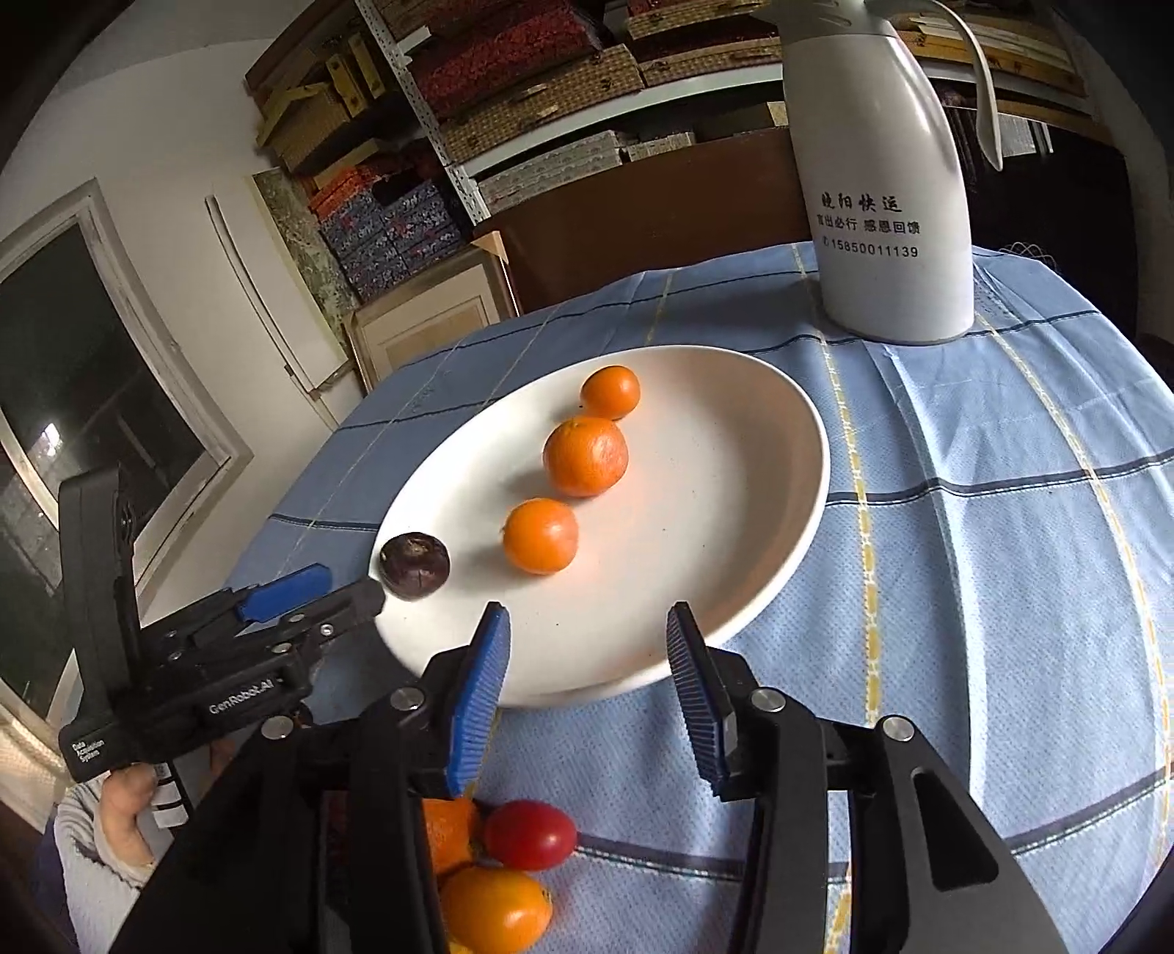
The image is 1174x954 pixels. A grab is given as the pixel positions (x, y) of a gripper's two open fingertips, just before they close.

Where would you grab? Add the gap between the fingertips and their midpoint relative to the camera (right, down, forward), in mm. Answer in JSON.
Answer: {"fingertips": [[528, 482], [665, 462]], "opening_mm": 85, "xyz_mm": [1, -15, 257]}

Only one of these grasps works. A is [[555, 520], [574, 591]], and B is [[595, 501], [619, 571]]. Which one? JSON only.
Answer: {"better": "A", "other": "slips"}

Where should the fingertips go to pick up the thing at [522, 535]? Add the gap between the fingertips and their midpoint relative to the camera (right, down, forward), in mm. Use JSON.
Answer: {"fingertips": [[493, 583], [608, 524]], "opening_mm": 67, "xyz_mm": [-21, 28, 227]}

